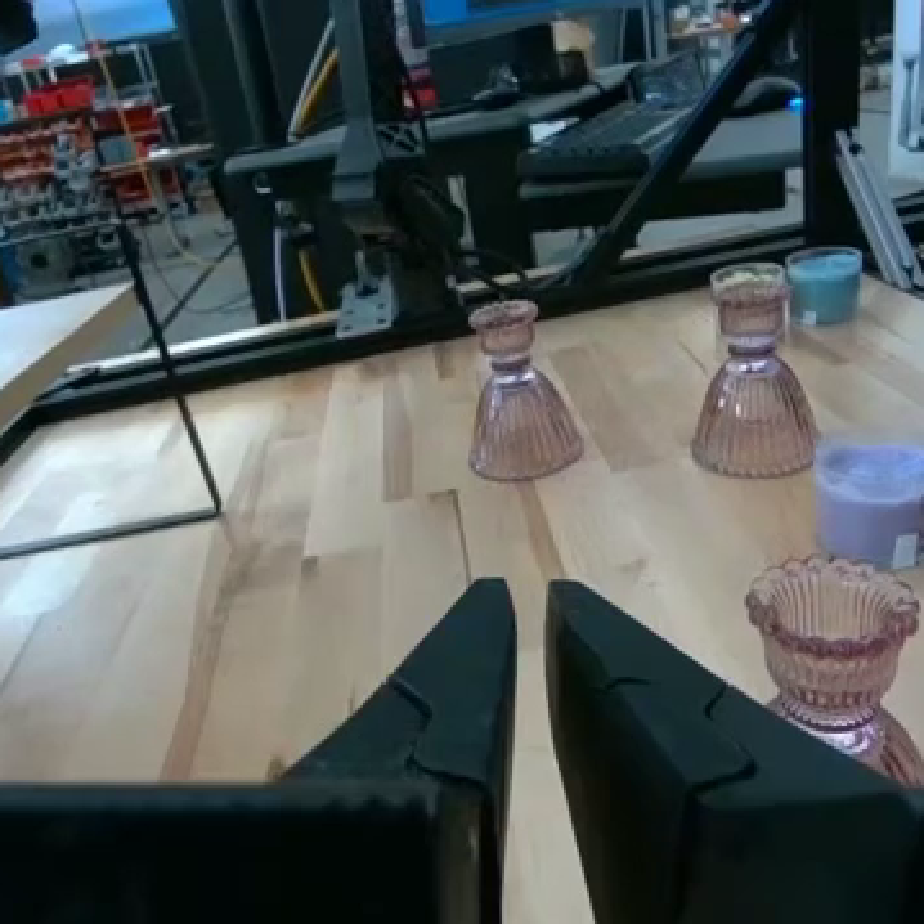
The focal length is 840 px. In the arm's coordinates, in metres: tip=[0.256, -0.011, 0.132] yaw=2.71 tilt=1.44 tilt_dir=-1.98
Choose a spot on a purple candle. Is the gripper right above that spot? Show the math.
Purple candle: at (884, 477)
Spot straight below the gripper: below the image
Offset right in the image ≈ 0.142 m
Offset up in the image ≈ 0.206 m
Image right, in the arm's axes = (cos(yaw), sin(yaw)) = (cos(2.71), sin(2.71)) = (-0.908, 0.418)
Image up, in the arm's axes = (-sin(yaw), cos(yaw)) = (-0.418, -0.908)
Move = offset right × image right + offset up × image up = 0.142 × (-0.908, 0.418) + 0.206 × (-0.418, -0.908) = (-0.215, -0.128) m
Target = tip + move = (0.256, -0.011) + (-0.215, -0.128) = (0.041, -0.139) m
Distance to move = √((-0.215)² + (-0.128)²) = 0.250 m
Lined up (within 0.02 m)? 0.250 ≥ 0.02, so no
